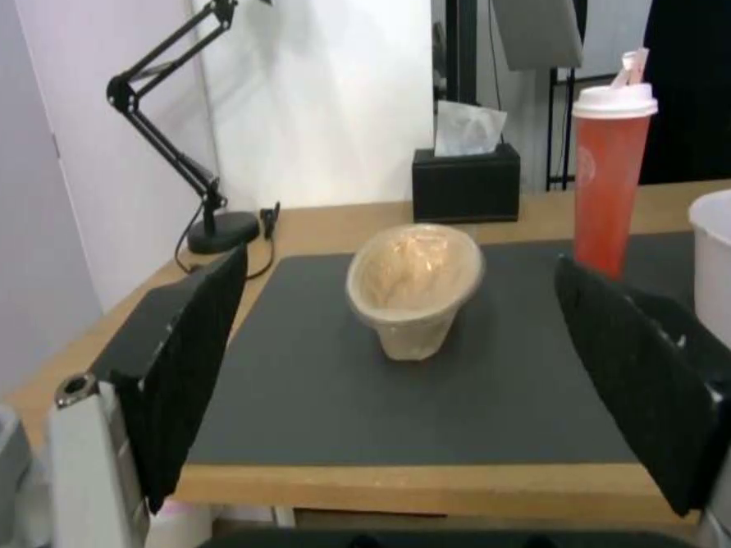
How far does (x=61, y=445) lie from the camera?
0.219ft

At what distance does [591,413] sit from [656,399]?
0.319 meters

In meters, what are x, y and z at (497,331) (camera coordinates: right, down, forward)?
(0.158, 0.051, 0.477)

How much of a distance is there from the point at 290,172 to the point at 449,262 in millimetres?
557

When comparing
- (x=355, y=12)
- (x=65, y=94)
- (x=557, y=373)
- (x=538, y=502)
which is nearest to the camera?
(x=538, y=502)

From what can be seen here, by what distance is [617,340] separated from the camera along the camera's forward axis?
0.096 meters

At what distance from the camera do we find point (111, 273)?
107.9 cm

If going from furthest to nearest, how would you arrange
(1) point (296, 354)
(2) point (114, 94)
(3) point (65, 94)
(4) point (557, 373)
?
(3) point (65, 94) → (2) point (114, 94) → (1) point (296, 354) → (4) point (557, 373)

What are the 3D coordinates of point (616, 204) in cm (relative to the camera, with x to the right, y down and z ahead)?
(30.5, -6.3, 47.9)

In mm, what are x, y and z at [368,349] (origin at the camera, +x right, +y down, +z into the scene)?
(4, 67, 474)

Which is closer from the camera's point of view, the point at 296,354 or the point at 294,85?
the point at 296,354

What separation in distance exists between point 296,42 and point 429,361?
2.214 ft

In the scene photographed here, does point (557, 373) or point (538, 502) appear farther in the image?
point (557, 373)

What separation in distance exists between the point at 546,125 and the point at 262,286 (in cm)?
284.0

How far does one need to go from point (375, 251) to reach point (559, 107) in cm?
282.9

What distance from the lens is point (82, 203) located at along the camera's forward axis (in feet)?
3.381

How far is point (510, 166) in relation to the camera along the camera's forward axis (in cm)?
72.8

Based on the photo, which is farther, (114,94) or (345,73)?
(345,73)

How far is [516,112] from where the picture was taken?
2925mm

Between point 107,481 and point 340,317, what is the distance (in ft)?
1.559

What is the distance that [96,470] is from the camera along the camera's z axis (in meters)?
0.063

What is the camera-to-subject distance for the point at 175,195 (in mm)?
994

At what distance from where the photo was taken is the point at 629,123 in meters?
0.443
